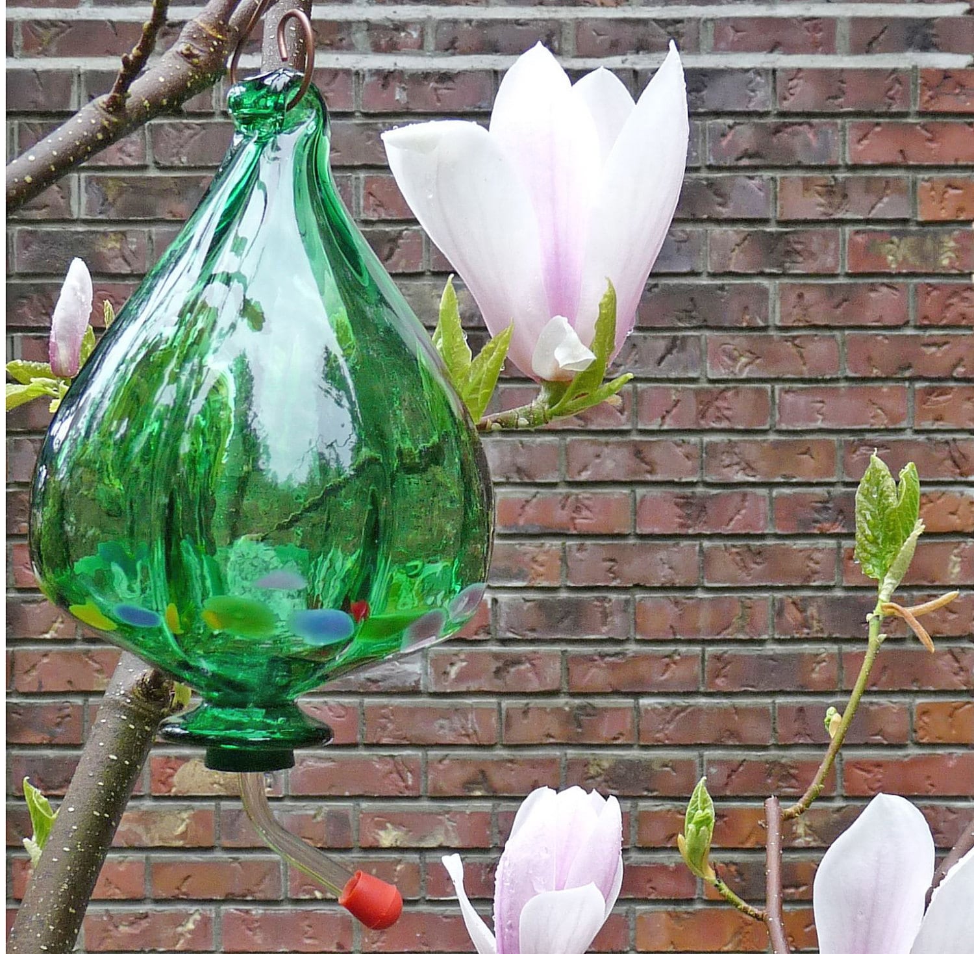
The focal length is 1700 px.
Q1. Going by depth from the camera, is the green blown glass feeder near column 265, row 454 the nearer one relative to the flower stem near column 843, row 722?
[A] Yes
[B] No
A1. [A]

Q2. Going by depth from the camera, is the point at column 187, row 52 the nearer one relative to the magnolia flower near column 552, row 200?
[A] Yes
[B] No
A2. [B]

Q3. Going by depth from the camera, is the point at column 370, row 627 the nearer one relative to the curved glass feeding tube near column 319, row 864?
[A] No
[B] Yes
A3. [B]

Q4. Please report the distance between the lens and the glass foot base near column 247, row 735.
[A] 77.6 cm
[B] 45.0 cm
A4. [B]

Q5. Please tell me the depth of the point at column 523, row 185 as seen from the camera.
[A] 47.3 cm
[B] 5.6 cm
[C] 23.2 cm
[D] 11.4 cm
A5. [A]

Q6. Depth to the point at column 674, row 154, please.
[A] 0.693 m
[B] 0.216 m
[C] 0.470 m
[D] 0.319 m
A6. [C]

